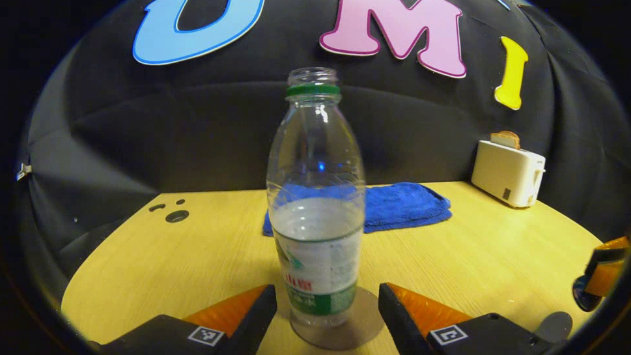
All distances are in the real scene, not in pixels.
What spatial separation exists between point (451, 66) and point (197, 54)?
0.54 m

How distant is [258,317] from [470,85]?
0.64 metres

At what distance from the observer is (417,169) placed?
484mm

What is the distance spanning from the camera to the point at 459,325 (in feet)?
0.19

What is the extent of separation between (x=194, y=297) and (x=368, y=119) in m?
0.45

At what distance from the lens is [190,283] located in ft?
0.65

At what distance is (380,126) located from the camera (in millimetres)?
416

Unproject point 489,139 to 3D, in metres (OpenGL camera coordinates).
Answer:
(0.534, 0.148, -0.469)

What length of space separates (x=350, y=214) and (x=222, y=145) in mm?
364

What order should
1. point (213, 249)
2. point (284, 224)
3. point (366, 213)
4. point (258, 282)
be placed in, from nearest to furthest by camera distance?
point (284, 224)
point (258, 282)
point (213, 249)
point (366, 213)

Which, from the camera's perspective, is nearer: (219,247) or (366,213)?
(219,247)

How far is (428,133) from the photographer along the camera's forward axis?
437 mm

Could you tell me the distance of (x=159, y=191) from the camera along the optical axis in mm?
418

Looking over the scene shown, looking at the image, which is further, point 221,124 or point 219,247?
point 221,124

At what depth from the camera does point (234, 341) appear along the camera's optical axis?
0.209 feet

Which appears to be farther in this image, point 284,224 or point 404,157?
point 404,157

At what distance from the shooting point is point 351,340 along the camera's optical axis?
13.3 centimetres

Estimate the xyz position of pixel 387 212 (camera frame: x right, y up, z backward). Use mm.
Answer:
(126, -68, -341)

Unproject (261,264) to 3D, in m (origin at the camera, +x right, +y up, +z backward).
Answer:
(-0.073, -0.130, -0.246)

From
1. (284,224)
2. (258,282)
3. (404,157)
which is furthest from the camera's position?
(404,157)

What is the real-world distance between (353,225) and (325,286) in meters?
0.06

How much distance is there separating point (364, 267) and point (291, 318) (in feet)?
0.40

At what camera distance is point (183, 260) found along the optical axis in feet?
0.78
